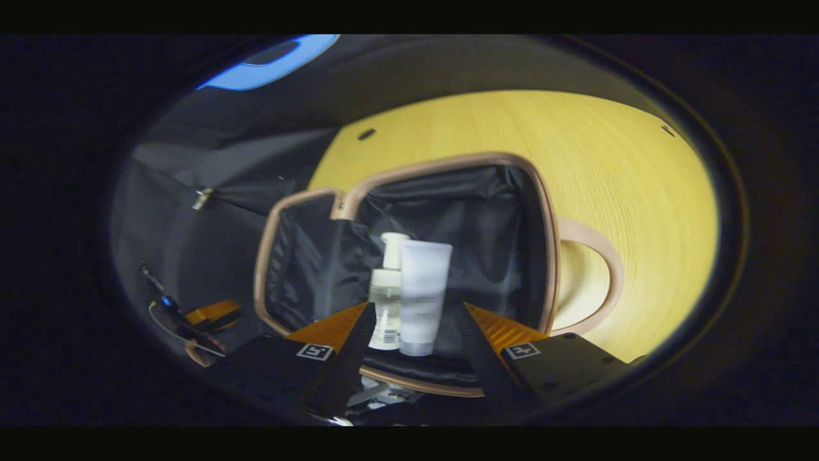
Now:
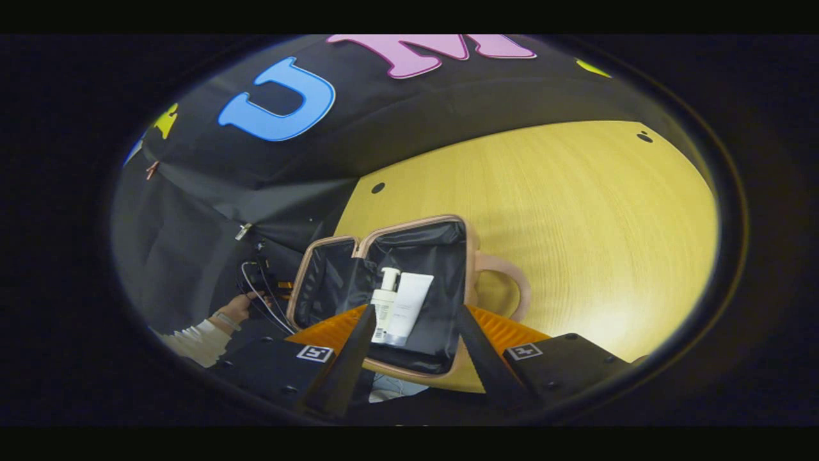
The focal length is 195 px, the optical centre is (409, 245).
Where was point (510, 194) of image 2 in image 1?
[543, 150]
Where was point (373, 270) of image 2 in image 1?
[365, 238]
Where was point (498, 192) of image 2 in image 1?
[529, 145]
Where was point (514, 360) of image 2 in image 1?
on the gripper
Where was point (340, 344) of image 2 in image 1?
on the gripper
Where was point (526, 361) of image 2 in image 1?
on the gripper
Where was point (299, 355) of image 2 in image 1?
on the gripper
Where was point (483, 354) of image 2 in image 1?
on the gripper
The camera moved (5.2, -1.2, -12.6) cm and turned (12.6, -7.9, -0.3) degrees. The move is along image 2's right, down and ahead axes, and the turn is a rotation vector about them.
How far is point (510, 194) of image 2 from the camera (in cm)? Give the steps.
Same point in image 1: (543, 150)
Lens distortion: too large to triangulate
Estimated depth ~ 34.8 cm
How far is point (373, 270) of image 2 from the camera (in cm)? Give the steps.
Same point in image 1: (365, 238)
Lens distortion: small
Corrected for the turn = (365, 238) rotated by (-12.6, 7.9, 0.3) degrees = (392, 281)
Parallax in x = 392 - 373 = 19 px
Pixels from centre = 392 - 409 = -17 px
Depth = (focal length * move right - pixels from centre * move ahead) / parallax = (195 * 5.2 - (-17) * (-12.6)) / 19 = (1014 - 214.2) / 19 = 799.8 / 19 = 42.1 cm
